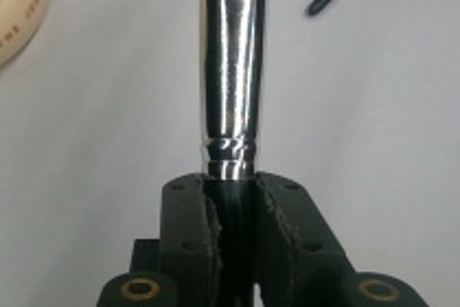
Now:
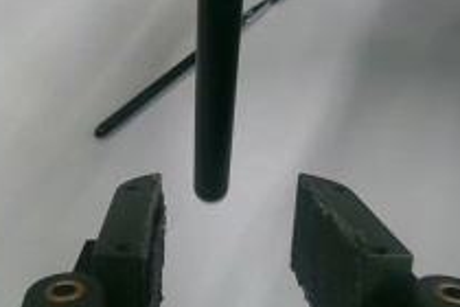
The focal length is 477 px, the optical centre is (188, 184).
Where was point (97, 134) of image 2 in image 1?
[310, 13]
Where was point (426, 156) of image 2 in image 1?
out of view
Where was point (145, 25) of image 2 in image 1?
out of view
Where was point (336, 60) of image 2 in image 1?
out of view
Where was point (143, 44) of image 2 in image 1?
out of view
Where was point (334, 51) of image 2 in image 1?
out of view
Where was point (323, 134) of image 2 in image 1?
out of view
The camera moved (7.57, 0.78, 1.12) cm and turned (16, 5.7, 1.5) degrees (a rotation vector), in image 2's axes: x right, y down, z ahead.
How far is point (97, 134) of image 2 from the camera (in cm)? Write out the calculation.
Match in image 1: (310, 13)
Lens distortion: small
With the camera's turn undone = (310, 13) rotated by (-16, -5.7, -1.5) degrees = (252, 153)
Disparity in x = 252 - 97 = 155 px
Pixels from centre = 252 - 188 = 64 px
Depth = (focal length * move right - pixels from centre * move ahead) / disparity = (477 * 7.57 - 64 * 1.12) / 155 = (3610.89 - 71.68) / 155 = 3539.21 / 155 = 22.8 cm
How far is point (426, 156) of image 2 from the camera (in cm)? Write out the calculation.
Match in image 1: out of view, so can't triangulate
Depth ~ 23.9 cm
